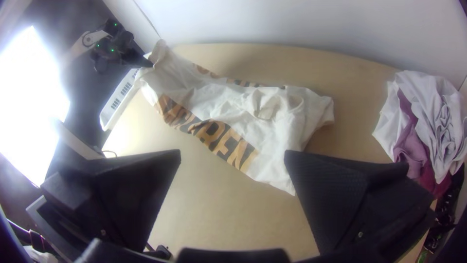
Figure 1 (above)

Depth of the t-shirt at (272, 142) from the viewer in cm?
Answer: The t-shirt at (272, 142) is at a depth of 33.3 cm.
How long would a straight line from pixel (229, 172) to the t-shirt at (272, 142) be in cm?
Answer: Measured in 3D, the distance from pixel (229, 172) to the t-shirt at (272, 142) is 12.4 cm.
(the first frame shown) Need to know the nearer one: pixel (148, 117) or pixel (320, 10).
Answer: For pixel (148, 117) versus pixel (320, 10), closer to the camera is pixel (320, 10).
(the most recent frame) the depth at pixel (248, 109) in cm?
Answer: The distance from the camera to pixel (248, 109) comes out to 36.9 cm.
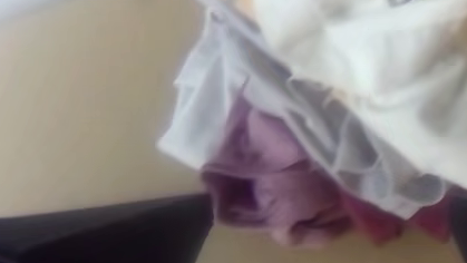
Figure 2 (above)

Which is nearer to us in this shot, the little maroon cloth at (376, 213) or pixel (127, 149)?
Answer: Between the little maroon cloth at (376, 213) and pixel (127, 149), the one more in the foreground is the little maroon cloth at (376, 213).
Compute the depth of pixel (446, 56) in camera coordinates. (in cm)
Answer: Seen from the camera, pixel (446, 56) lies at a depth of 14.5 cm.
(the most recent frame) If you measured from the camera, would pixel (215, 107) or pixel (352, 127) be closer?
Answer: Between pixel (215, 107) and pixel (352, 127), the one closer to the camera is pixel (352, 127).
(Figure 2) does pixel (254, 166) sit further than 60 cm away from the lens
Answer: No.
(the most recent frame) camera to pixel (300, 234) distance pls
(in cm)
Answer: Measured from the camera, pixel (300, 234) is 24.7 cm away.
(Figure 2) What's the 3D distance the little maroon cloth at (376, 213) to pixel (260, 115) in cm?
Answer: The Euclidean distance from the little maroon cloth at (376, 213) to pixel (260, 115) measures 9.5 cm.
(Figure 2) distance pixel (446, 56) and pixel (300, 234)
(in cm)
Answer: The actual distance between pixel (446, 56) and pixel (300, 234) is close to 15.3 cm.
